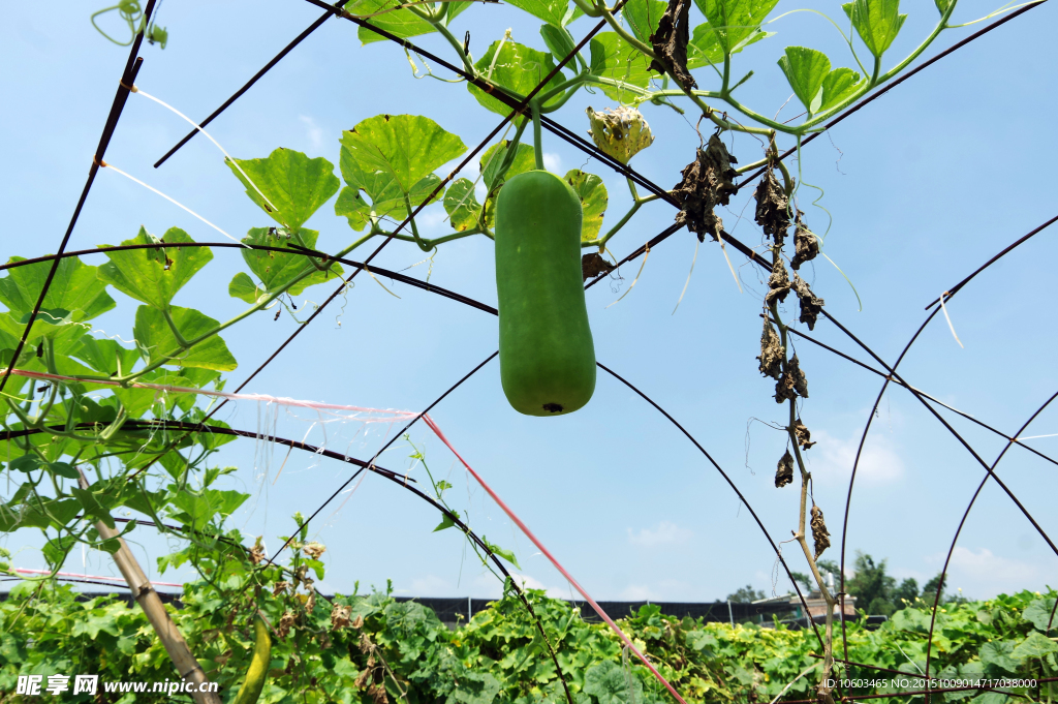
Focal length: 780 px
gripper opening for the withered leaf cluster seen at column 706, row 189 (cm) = 7.2
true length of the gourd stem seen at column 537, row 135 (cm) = 8.8
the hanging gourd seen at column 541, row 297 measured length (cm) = 31.8
